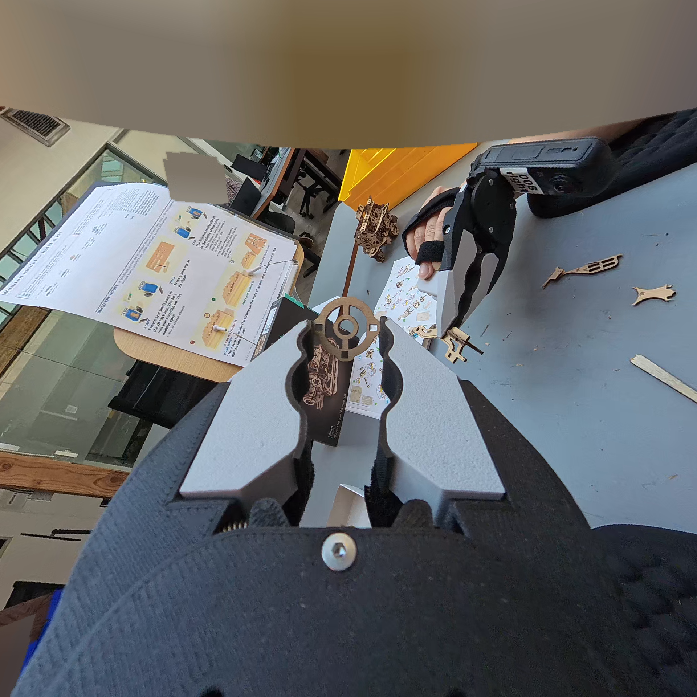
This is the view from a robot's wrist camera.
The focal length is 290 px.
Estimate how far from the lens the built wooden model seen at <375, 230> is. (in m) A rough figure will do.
0.58 meters
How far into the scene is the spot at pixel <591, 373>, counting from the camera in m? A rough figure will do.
0.26 meters
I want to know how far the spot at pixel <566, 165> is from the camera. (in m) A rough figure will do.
0.22 meters
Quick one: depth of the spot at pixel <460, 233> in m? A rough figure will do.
0.27 meters
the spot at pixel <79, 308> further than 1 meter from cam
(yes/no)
no
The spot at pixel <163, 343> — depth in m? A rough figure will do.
0.47 meters
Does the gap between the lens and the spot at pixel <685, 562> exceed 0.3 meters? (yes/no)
no
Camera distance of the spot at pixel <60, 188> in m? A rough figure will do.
3.38 meters
